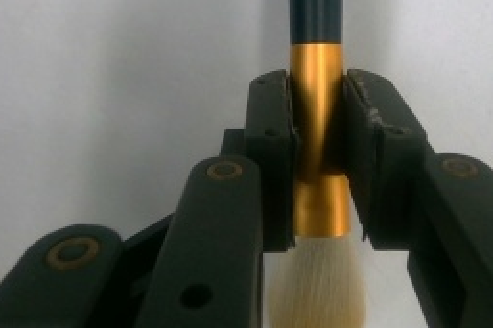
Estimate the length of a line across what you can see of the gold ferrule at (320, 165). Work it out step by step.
Real size ≈ 4.3 cm
Endpoints: (317, 43), (322, 236)
Apparent size = sqrt((322 - 317)^2 + (236 - 43)^2) = 193 px
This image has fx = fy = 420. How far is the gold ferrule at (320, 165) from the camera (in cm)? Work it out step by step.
Depth = focal length * real size / apparent size = 420 * 4.3 / 193 = 9.4 cm
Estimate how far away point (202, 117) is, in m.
0.128
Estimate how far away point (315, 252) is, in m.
0.092
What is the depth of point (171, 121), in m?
0.128
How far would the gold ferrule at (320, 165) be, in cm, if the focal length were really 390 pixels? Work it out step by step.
Depth = focal length * real size / apparent size = 390 * 4.3 / 193 = 8.7 cm
